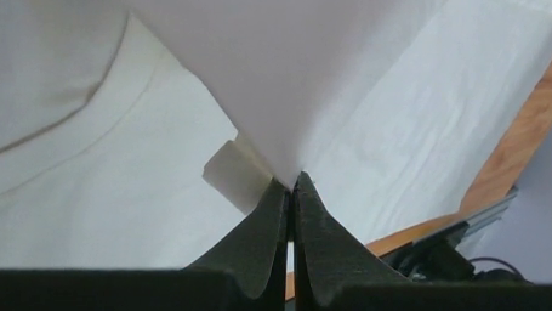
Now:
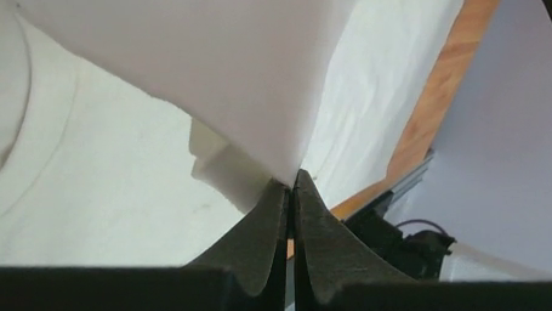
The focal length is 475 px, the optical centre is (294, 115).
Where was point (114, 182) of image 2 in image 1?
[189, 145]
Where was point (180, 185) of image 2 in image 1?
hidden
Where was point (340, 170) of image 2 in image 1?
[413, 190]
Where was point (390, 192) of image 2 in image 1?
[465, 223]
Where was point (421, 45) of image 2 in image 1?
[520, 67]
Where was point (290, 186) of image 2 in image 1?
on the gripper
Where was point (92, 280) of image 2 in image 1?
on the gripper
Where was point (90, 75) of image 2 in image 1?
hidden
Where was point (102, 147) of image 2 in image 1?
[182, 105]
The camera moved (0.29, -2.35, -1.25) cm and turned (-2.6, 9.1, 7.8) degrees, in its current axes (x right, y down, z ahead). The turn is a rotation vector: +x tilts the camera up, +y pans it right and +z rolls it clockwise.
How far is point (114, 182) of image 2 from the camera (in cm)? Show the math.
Match in image 1: (189, 145)
Lens distortion: small
With the camera's turn undone = (189, 145) rotated by (2.6, -9.1, -7.8) degrees = (111, 144)
Parallax in y = 144 − 182 = -38 px
Pixels from centre = 144 − 115 = 29 px
Depth = (focal length × move down − pixels from centre × move ahead) / parallax = (475 × (-2.35) − 29 × (-1.25)) / (-38) = (-1116.25 − (-36.25)) / (-38) = -1080 / (-38) = 28.4 cm
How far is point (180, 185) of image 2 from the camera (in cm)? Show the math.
Match in image 1: hidden, so can't triangulate
Estimated depth ≈ 33.1 cm
